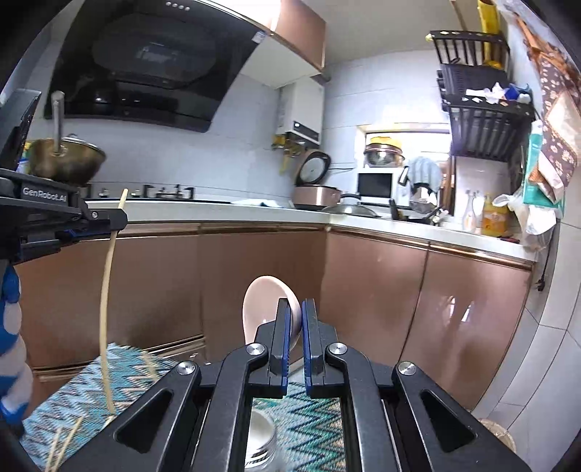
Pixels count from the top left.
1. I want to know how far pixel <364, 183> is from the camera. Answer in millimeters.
1418 mm
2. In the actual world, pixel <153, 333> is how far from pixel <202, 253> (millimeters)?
261 mm
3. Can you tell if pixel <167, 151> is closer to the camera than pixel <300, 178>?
Yes
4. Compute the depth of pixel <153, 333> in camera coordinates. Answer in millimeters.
472 mm
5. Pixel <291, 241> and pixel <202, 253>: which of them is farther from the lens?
Pixel <291, 241>
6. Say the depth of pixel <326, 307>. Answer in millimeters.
1034 mm
